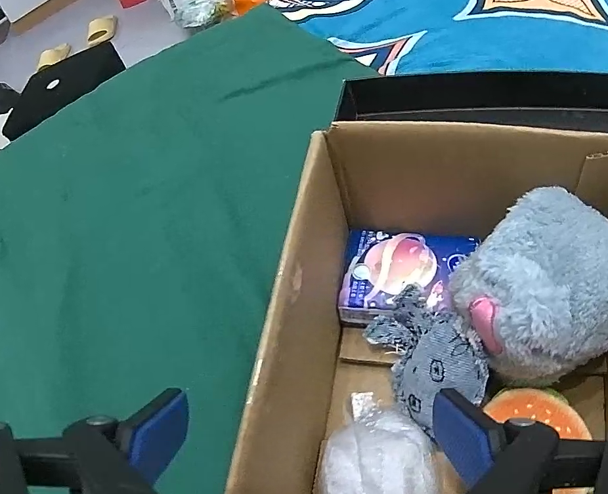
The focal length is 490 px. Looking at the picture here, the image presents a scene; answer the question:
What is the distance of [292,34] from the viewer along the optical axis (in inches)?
18.70

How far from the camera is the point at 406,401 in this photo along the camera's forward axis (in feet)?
0.705

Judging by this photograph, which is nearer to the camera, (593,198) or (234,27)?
(593,198)

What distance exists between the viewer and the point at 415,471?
0.177 meters

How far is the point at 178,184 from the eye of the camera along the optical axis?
15.21 inches

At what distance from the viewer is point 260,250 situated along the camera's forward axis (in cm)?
32.4

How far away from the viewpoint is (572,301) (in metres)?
0.158

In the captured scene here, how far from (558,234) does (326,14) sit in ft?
1.332

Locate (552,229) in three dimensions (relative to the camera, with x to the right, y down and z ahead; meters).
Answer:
(0.096, -0.008, 0.172)

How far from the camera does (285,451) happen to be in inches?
6.78

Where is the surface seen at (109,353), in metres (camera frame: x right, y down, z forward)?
(-0.132, 0.071, 0.308)

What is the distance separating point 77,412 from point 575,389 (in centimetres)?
30.0

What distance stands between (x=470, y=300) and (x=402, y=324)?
57 millimetres

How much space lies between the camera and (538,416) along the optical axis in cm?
17.0

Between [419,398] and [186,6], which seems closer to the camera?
[419,398]

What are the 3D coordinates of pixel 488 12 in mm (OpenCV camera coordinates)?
(183, -240, 428)

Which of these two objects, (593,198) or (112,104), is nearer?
(593,198)

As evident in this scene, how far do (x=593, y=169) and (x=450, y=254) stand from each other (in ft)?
0.280

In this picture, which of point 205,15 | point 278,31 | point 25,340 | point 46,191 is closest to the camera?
point 25,340

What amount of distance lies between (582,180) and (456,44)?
0.260 meters

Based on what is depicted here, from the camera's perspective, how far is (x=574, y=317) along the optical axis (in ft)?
0.516

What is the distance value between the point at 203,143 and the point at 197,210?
0.251ft

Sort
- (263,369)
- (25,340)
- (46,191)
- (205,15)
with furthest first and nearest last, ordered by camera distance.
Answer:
1. (205,15)
2. (46,191)
3. (25,340)
4. (263,369)
